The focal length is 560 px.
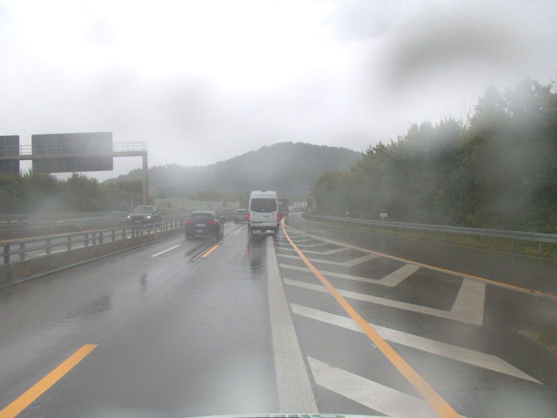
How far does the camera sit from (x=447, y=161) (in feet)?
131

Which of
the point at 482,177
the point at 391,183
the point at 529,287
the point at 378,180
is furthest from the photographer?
the point at 378,180

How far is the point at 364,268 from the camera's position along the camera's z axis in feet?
136

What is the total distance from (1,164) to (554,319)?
6727 cm

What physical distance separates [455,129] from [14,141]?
49827 millimetres

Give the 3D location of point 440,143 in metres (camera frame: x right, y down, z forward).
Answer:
(11.10, -4.25, 38.64)

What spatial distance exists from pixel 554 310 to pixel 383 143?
133 ft

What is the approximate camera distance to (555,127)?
24943mm

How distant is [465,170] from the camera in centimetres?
3562

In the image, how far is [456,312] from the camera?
343 inches

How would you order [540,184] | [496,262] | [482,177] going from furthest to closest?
[482,177] > [540,184] > [496,262]

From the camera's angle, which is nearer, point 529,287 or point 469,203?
point 529,287

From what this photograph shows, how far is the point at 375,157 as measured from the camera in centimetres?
5532

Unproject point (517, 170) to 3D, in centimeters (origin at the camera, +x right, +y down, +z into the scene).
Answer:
(1210, -185, 2857)

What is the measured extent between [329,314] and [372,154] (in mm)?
48383

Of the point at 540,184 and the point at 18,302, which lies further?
the point at 540,184

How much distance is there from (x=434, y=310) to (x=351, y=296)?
6.14 feet

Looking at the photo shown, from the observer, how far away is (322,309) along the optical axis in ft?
28.4

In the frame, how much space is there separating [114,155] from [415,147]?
35.1 metres

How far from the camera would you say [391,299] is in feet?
33.2

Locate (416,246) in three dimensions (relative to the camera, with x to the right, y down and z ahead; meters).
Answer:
(9.97, 2.57, 40.79)

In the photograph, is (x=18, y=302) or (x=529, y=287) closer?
(x=18, y=302)

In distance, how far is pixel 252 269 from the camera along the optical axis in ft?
111
